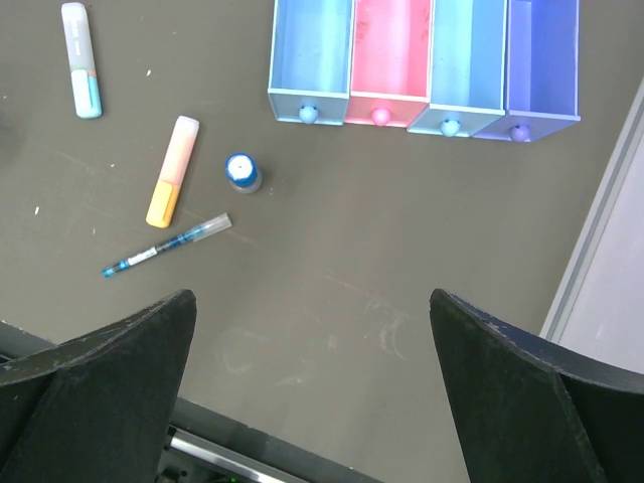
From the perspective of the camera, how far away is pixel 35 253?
1.324 feet

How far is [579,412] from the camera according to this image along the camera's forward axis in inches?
2.55

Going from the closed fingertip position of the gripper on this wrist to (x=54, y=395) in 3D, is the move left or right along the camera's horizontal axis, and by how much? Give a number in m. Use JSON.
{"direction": "left", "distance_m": 0.044}

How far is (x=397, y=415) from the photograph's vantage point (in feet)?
1.41

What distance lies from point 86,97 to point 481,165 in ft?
1.40

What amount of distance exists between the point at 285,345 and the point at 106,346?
13.49 inches

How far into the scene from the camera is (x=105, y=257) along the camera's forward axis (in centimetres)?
40.9

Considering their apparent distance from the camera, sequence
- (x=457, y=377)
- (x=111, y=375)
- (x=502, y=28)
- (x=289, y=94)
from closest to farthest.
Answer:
(x=111, y=375) → (x=457, y=377) → (x=289, y=94) → (x=502, y=28)

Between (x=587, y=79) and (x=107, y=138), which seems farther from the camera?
(x=587, y=79)

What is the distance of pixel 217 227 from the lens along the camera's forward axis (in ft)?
1.35

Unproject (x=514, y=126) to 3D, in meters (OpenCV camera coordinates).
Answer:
(0.199, -0.122, 0.403)

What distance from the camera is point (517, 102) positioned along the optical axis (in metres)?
0.45

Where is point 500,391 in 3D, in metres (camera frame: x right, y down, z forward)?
(0.042, 0.035, 0.092)

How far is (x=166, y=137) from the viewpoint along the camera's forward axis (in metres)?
0.42

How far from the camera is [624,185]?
1.548ft

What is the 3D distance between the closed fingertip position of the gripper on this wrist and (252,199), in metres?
0.29

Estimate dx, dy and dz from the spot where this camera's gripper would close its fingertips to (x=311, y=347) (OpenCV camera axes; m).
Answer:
(-0.007, 0.090, 0.275)

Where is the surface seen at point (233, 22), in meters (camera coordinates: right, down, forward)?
(-0.095, -0.241, 0.424)

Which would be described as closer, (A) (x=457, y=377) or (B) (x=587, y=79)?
(A) (x=457, y=377)

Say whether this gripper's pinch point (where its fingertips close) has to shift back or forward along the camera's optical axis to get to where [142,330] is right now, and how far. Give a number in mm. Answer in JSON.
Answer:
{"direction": "back", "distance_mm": 45}

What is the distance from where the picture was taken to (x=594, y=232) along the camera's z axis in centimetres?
46.4

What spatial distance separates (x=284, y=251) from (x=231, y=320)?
0.09 m

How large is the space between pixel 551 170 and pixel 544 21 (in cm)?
16.2

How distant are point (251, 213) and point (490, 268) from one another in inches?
10.72

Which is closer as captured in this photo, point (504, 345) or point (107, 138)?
point (504, 345)

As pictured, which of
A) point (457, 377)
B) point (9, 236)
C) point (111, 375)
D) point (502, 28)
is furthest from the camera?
point (9, 236)
